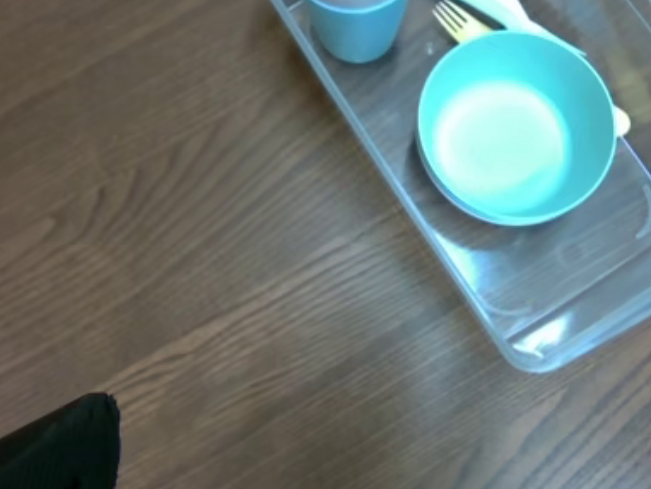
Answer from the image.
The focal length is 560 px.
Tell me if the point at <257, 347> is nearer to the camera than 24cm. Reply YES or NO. NO.
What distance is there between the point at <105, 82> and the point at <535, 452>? 39.8cm.
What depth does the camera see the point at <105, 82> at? 42.6cm.
